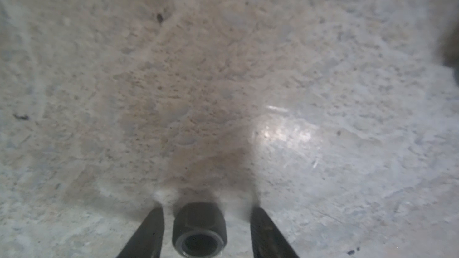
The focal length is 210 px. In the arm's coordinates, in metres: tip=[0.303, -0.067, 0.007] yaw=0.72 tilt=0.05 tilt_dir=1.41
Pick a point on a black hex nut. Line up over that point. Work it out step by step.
Black hex nut: at (200, 224)
Where the gripper would land: (205, 221)
Offset right in the picture ≈ -0.003 m
Offset up in the picture ≈ 0.009 m
Picture right, in the arm's axes = (cos(yaw), sin(yaw)) = (cos(0.72), sin(0.72)) = (0.752, 0.659)
Picture up, in the arm's axes = (-sin(yaw), cos(yaw)) = (-0.659, 0.752)
Move = offset right · picture right + offset up · picture up = -0.003 · (0.752, 0.659) + 0.009 · (-0.659, 0.752) = (-0.008, 0.005) m
Target = tip + move = (0.303, -0.067) + (-0.008, 0.005) = (0.295, -0.062) m
Distance to move = √((-0.008)² + 0.005²) = 0.009 m
Lined up already (within 0.02 m)? 0.009 < 0.02, so yes
